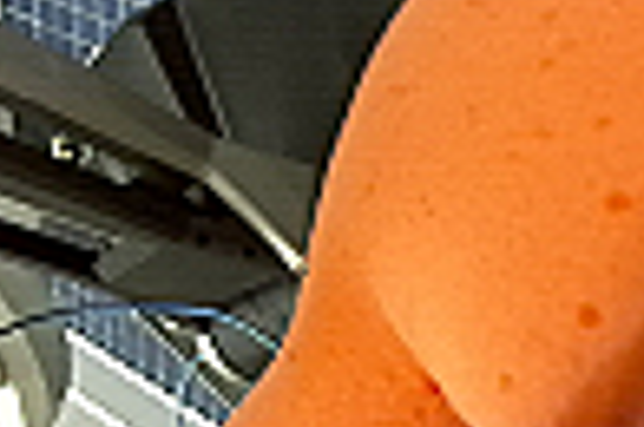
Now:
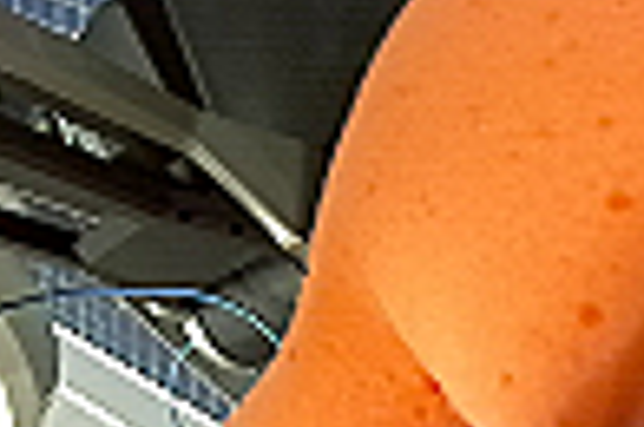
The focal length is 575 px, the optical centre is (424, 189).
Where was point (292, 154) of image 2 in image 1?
[304, 180]
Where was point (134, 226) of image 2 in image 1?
[152, 248]
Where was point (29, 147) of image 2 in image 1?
[50, 173]
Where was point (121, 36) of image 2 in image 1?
[141, 57]
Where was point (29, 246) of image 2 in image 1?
[53, 266]
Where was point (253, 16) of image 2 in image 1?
[268, 39]
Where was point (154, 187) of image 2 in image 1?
[172, 212]
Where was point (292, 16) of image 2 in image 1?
[306, 40]
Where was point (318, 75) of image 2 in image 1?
[331, 98]
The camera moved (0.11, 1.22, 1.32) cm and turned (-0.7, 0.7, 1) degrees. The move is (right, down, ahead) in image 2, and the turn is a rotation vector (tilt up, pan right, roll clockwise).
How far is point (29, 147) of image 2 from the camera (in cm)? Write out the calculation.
Match in image 1: (50, 173)
Lens distortion: small
Without the rotation = (50, 173) rotated by (0.7, -0.7, -1) degrees = (40, 172)
Disparity in y = 172 - 147 = 25 px
Pixels from centre = 172 - 189 = -17 px
Depth = (focal length * move down - pixels from centre * move ahead) / disparity = (575 * 1.22 - (-17) * 1.32) / 25 = (701.5 - (-22.44)) / 25 = 723.94 / 25 = 29.0 cm
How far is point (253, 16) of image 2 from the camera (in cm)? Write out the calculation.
Match in image 1: (268, 39)
Lens distortion: small
Without the rotation = (268, 39) rotated by (0.7, -0.7, -1) degrees = (257, 34)
Disparity in y = 34 - 16 = 18 px
Pixels from centre = 34 - 189 = -155 px
Depth = (focal length * move down - pixels from centre * move ahead) / disparity = (575 * 1.22 - (-155) * 1.32) / 18 = (701.5 - (-204.6)) / 18 = 906.1 / 18 = 50.3 cm
